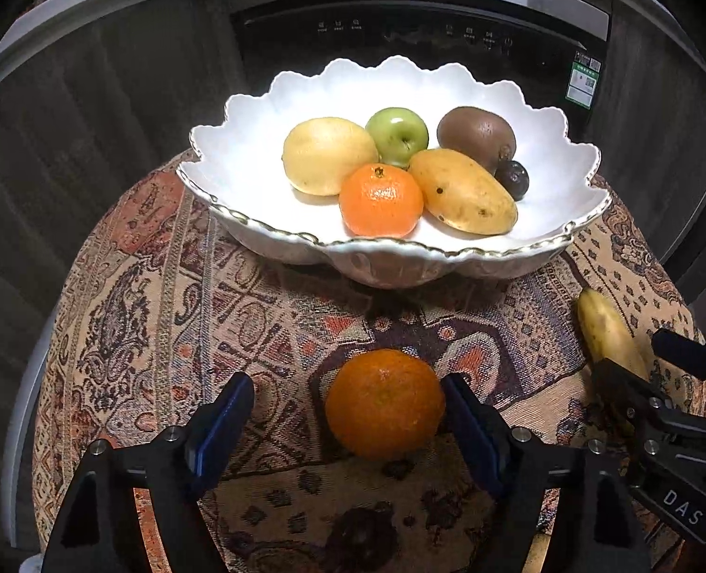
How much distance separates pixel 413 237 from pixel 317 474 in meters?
0.137

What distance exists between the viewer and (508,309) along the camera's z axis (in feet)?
0.475

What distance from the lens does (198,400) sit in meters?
0.125

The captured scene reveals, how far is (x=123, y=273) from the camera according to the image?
182 mm

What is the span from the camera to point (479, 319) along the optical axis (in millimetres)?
143

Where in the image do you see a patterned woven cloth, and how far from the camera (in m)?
(162,310), 0.159 m

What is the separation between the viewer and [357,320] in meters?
0.148

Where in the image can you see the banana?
(607,333)

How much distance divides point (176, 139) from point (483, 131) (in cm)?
46.7

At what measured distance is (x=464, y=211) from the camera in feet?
0.489

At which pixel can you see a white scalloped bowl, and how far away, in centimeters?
(256, 118), 20.9 centimeters

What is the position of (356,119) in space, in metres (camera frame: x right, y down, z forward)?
(0.004, -0.164, 0.249)

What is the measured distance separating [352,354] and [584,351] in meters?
0.136

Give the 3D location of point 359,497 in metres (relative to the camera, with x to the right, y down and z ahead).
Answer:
(0.003, 0.089, 0.098)

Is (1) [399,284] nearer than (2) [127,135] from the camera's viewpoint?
Yes

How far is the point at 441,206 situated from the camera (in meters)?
0.155

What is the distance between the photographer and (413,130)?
180 millimetres

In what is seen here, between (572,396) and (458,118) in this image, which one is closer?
(572,396)

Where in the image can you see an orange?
[384,403]

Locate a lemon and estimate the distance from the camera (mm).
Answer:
(328, 155), 159 mm

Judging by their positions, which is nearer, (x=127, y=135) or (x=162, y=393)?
(x=162, y=393)

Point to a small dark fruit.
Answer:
[513, 179]

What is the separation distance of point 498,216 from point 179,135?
1.636ft
